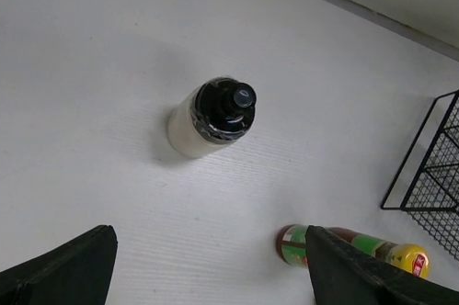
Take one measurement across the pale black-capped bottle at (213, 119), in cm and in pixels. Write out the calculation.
Real size ≈ 5.8 cm
Edges: (195, 89), (228, 144)
Size in the image = √((228 - 195)² + (144 - 89)²) = 64 px
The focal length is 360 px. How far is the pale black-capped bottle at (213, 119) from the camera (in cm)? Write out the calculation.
Depth = focal length · real size / size in the image = 360 · 5.8 / 64 = 32.6 cm
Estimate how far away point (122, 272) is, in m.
0.386
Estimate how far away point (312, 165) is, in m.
0.484
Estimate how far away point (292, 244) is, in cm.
42.3
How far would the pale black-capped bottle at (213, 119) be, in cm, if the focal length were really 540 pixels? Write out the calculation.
Depth = focal length · real size / size in the image = 540 · 5.8 / 64 = 48.9 cm
